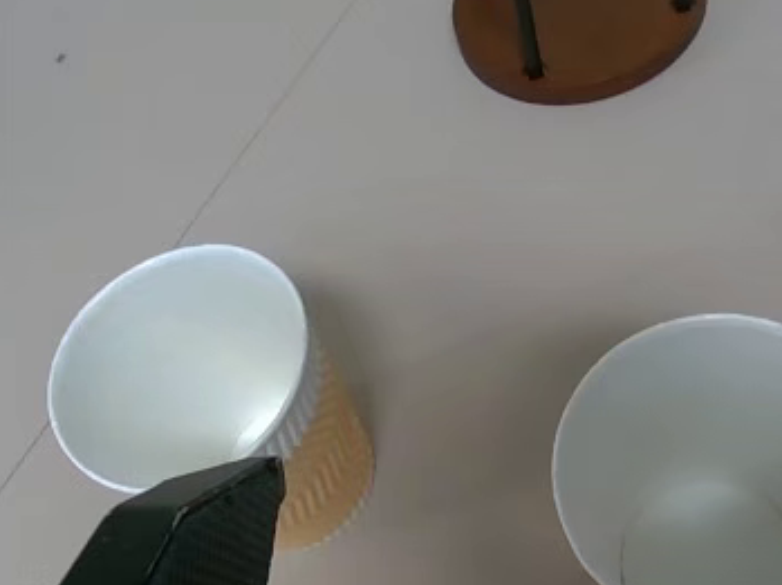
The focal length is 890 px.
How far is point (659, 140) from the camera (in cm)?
32.9
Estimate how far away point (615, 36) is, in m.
0.343
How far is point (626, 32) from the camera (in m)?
0.343
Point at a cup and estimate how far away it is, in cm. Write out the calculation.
Location: (191, 366)
Edge pixels: (68, 330), (366, 434)
Apparent size = √((366 - 68)² + (434 - 330)²) = 316 px
True size ≈ 9.3 cm
Distance = focal length × true size / apparent size = 890 × 9.3 / 316 = 26.2 cm
